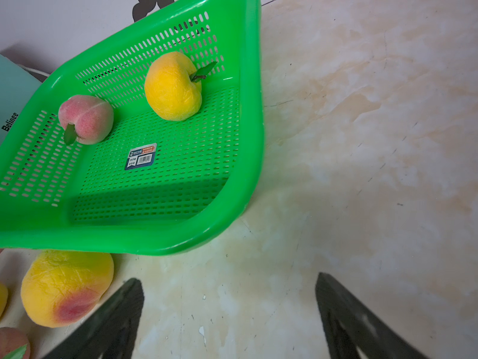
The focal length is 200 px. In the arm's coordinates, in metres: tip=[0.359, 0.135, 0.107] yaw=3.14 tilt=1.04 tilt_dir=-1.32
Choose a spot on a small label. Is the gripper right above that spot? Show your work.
Small label: pixel (140, 155)
Spot straight below the gripper: (274, 294)
Error right in the picture ≈ -0.179 m
Error up in the picture ≈ 0.171 m
Picture right, in the arm's axes = (cos(yaw), sin(yaw)) = (cos(3.14), sin(3.14)) = (-1.000, 0.002)
Picture up, in the arm's axes = (-sin(yaw), cos(yaw)) = (-0.002, -1.000)
Move = error right × picture right + error up × picture up = -0.179 × (-1.000, 0.002) + 0.171 × (-0.002, -1.000) = (0.179, -0.171) m
New position = tip + move = (0.359, 0.135) + (0.179, -0.171) = (0.538, -0.036) m
Length of the move = √(0.179² + (-0.171)²) = 0.248 m
Lined up (within 0.02 m)? 0.248 ≥ 0.02, so no
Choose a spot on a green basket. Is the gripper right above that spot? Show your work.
Green basket: pixel (57, 196)
Spot straight below the gripper: (274, 294)
Error right in the picture ≈ -0.318 m
Error up in the picture ≈ 0.124 m
Picture right, in the arm's axes = (cos(yaw), sin(yaw)) = (cos(3.14), sin(3.14)) = (-1.000, 0.002)
Picture up, in the arm's axes = (-sin(yaw), cos(yaw)) = (-0.002, -1.000)
Move = error right × picture right + error up × picture up = -0.318 × (-1.000, 0.002) + 0.124 × (-0.002, -1.000) = (0.318, -0.125) m
New position = tip + move = (0.359, 0.135) + (0.318, -0.125) = (0.677, 0.010) m
Length of the move = √(0.318² + (-0.125)²) = 0.342 m
Lined up (within 0.02 m)? 0.342 ≥ 0.02, so no
